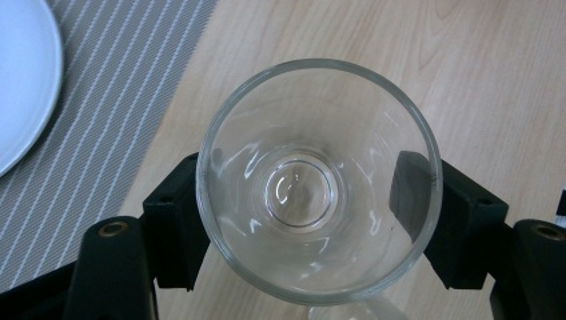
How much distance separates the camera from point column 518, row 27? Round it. 23 cm
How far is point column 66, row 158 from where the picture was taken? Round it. 22 cm
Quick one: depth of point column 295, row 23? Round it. 23 cm
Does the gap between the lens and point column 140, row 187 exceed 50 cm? nope
